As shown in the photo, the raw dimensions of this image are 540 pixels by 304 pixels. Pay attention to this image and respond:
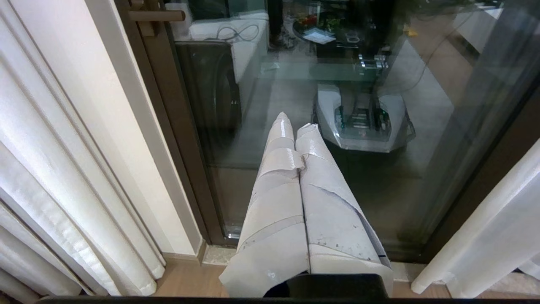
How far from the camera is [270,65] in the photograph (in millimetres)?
702

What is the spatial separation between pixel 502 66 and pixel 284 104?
54.3 centimetres

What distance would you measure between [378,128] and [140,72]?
0.686 metres

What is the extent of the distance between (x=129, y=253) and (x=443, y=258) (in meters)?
1.116

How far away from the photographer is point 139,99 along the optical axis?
0.711 metres

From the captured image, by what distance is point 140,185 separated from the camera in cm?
89.3

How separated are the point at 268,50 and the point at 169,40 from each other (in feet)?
0.797

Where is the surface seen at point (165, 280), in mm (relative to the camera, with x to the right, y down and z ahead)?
(-498, 573, 1271)

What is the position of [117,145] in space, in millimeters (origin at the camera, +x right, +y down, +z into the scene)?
(-437, -38, 769)

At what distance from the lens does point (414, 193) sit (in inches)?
39.53

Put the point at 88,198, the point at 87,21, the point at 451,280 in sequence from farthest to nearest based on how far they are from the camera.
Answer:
the point at 451,280
the point at 88,198
the point at 87,21

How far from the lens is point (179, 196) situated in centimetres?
103.0

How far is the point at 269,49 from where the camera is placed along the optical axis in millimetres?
671

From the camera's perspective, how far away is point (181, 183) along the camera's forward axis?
1025 mm

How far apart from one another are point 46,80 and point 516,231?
4.148 ft

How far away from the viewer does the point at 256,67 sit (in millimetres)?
708

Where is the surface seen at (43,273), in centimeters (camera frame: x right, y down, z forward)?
(-88.7, 44.5, 104.4)

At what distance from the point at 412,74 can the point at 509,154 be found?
0.351 m

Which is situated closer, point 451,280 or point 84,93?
point 84,93

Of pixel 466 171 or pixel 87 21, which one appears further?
pixel 466 171

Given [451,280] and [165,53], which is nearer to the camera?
[165,53]

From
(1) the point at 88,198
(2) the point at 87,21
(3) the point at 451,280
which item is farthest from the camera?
(3) the point at 451,280

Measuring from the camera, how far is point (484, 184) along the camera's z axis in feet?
2.720
